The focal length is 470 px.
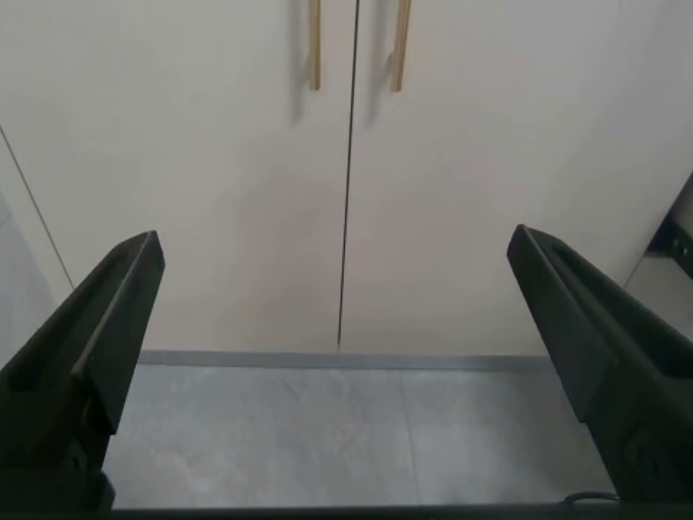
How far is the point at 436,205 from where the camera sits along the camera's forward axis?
0.602 m

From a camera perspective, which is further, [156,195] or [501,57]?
[156,195]

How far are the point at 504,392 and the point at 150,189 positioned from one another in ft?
2.299

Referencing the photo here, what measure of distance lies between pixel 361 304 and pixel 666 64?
45.5cm

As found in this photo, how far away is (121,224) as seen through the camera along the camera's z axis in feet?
1.951

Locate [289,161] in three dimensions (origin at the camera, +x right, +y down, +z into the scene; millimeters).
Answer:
(-69, -117, 550)

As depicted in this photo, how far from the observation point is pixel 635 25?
0.472 m

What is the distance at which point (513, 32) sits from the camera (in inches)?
18.47

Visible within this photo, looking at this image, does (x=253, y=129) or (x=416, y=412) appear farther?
(x=416, y=412)

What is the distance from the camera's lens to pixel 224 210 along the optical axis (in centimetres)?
59.1

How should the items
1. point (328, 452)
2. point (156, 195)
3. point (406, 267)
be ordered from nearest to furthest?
point (156, 195) < point (406, 267) < point (328, 452)

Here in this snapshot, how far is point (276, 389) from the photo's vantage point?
852mm

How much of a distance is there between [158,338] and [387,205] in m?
0.440

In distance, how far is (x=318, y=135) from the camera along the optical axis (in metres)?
0.530

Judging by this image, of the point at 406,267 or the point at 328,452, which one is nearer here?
the point at 406,267

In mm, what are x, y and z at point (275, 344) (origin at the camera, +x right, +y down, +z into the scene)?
(-121, 141, 771)

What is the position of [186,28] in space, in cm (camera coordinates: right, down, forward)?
(-15.7, -22.8, 44.6)

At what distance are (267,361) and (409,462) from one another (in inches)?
12.02

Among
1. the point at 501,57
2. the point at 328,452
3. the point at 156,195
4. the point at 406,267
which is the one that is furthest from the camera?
the point at 328,452

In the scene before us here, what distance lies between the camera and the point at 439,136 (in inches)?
21.24

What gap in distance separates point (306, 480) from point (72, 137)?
0.600m

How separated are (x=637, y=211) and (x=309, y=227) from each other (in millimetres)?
414

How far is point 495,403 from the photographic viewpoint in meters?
0.861
